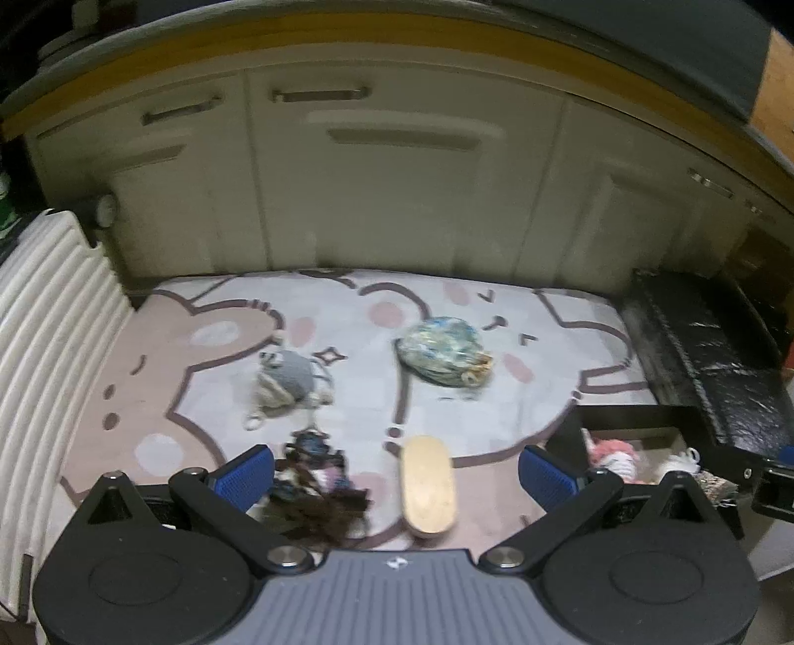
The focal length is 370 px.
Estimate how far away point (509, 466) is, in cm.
34.6
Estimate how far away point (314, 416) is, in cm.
36.4
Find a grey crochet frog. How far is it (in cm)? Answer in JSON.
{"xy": [291, 379], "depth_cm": 34.4}
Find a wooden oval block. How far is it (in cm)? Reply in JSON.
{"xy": [426, 464], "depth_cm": 31.8}
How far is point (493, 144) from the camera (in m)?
0.362
